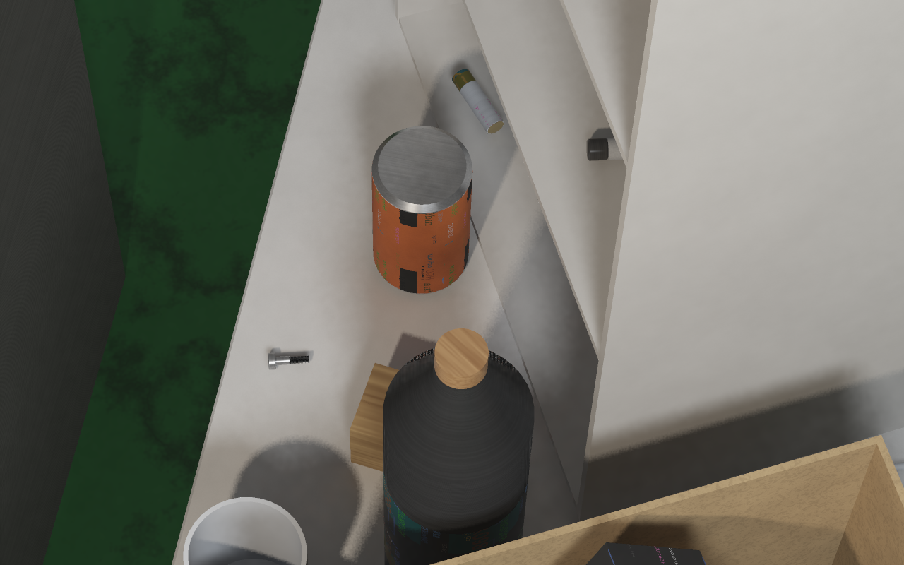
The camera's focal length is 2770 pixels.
how far between the can at [421, 209] and the point at [264, 145] Answer: 123 centimeters
How far back from the lens is the bottle at [455, 452]? Answer: About 157 centimeters.
depth of the point at [487, 497] Answer: Approximately 161 centimeters.
Out of the battery at [477, 101] and the point at [617, 531], which is closer in? Answer: Pretty sure it's the point at [617, 531].
How far is the can at [421, 209] from me, looking through this camera? Answer: About 180 centimeters.
Tell me how far into the scene the point at [268, 67] sits, measured from the camera. Answer: Approximately 305 centimeters.
